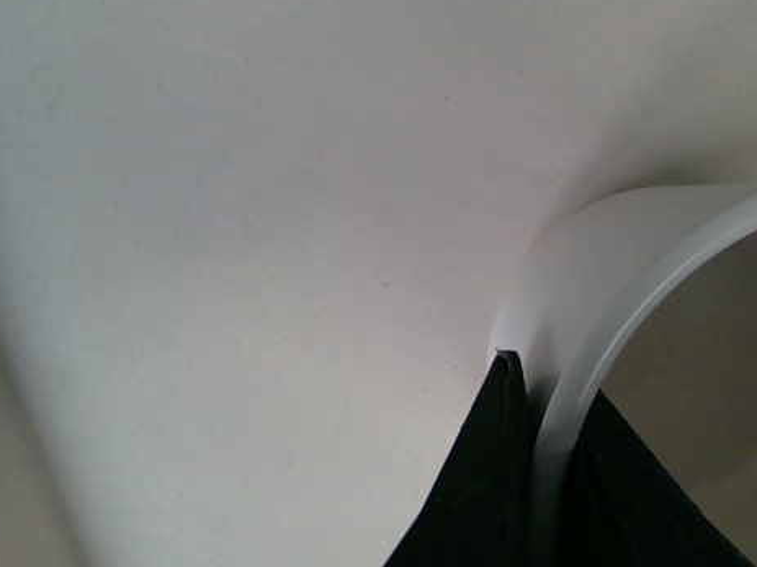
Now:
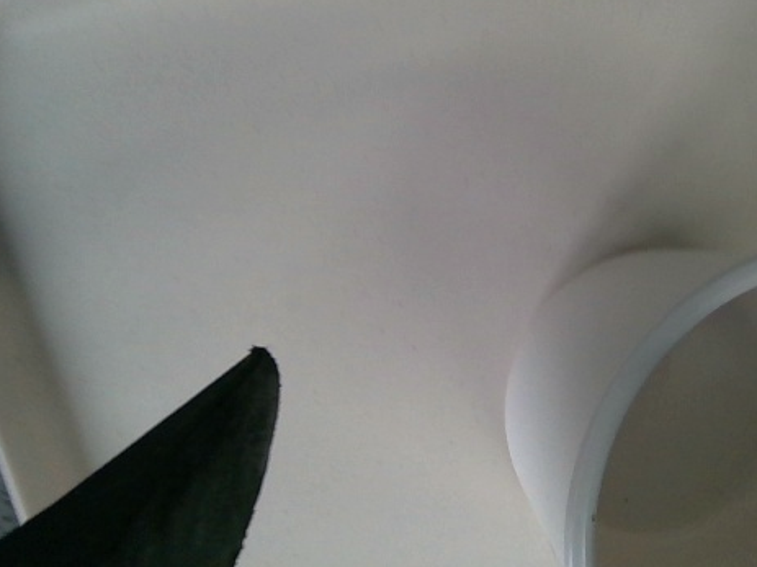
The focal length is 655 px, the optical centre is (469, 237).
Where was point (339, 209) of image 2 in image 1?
[302, 131]
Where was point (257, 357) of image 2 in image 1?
on the gripper
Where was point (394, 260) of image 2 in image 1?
[365, 190]
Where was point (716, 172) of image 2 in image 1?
[738, 95]
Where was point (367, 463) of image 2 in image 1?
[333, 412]
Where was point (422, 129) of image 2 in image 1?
[398, 39]
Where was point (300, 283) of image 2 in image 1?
[258, 214]
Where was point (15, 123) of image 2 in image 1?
out of view
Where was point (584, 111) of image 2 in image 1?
[587, 21]
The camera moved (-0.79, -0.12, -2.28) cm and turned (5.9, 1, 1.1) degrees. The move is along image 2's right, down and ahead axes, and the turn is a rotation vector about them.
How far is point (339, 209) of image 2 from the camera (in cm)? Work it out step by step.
Match in image 1: (302, 131)
Lens distortion: small
Corrected for the turn = (302, 131) rotated by (-5.9, -1, -1.1) degrees = (290, 202)
Disparity in x = 290 − 339 = -49 px
Pixels from centre = 290 − 469 = -179 px
Depth = (focal length × move right − pixels from centre × move ahead) / disparity = (655 × (-0.79) − (-179) × (-2.28)) / (-49) = (-517.45 − 408.12) / (-49) = -925.57 / (-49) = 18.9 cm
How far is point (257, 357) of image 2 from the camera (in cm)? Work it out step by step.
Match in image 1: it moves with the camera, so can't triangulate
Depth ≈ 9.5 cm
